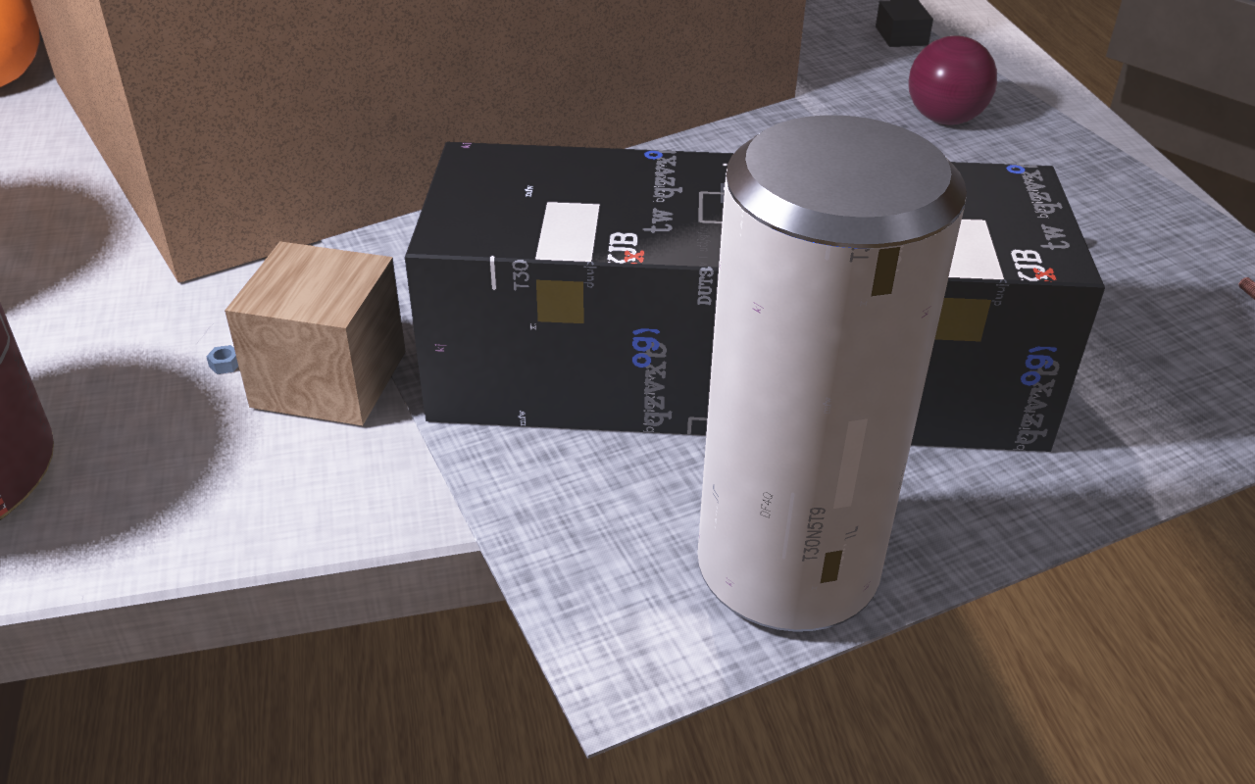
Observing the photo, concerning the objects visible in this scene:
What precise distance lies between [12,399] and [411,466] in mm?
118

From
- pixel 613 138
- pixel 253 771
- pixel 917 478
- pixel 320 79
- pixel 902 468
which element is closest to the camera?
pixel 902 468

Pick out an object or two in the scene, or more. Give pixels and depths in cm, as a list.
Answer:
- ball (952, 79): 53.4 cm
- nut (223, 360): 41.5 cm

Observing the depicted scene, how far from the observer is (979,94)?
0.538 meters

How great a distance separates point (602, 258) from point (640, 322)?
0.080 ft

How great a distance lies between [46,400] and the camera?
0.406 m

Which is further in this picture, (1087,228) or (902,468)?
(1087,228)

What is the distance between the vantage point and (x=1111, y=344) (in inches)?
17.10

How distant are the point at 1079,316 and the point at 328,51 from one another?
0.277 m

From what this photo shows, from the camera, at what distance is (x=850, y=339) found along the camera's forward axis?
26.2 centimetres

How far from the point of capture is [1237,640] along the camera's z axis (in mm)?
1307

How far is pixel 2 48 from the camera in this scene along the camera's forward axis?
552mm

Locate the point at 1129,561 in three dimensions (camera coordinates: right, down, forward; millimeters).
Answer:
(584, 197, 1393)

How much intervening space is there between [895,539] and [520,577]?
11.3 cm

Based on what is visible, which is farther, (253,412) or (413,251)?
(253,412)

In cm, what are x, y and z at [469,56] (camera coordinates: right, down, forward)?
(-6.2, -13.2, 47.0)

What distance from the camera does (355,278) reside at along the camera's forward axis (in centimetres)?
39.0

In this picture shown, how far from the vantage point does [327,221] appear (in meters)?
0.477
